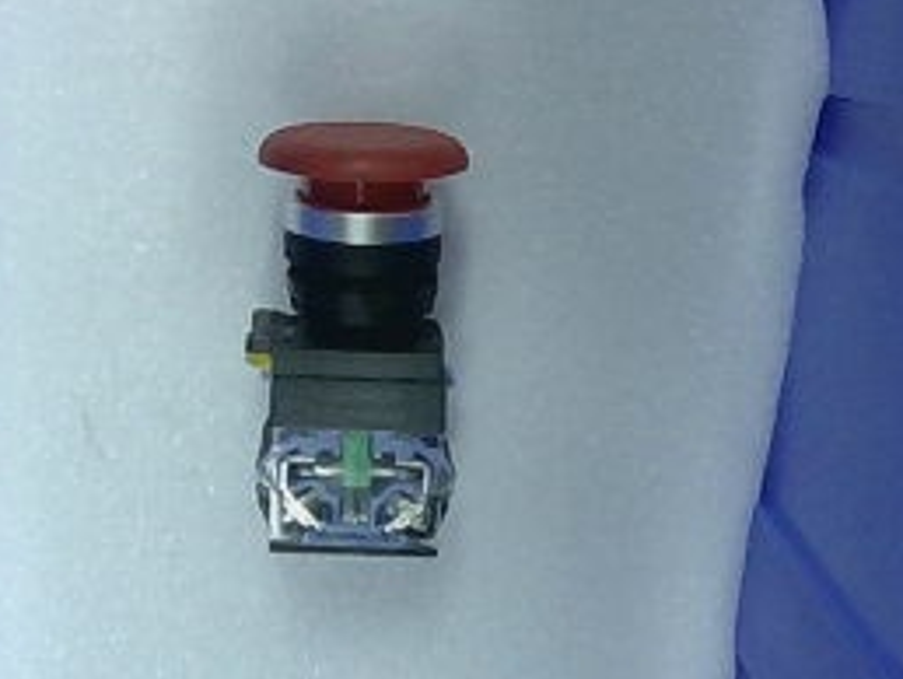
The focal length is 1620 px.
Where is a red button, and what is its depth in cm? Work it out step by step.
Pixel: (358, 166)
Endpoints: (267, 166), (467, 166)
Size in the image = 467 - 267 = 200 px
True size: about 3.6 cm
Depth = focal length * true size / size in the image = 1620 * 3.6 / 200 = 29.2 cm
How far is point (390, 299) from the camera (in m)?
0.295
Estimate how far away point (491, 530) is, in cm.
33.7
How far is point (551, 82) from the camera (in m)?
0.316
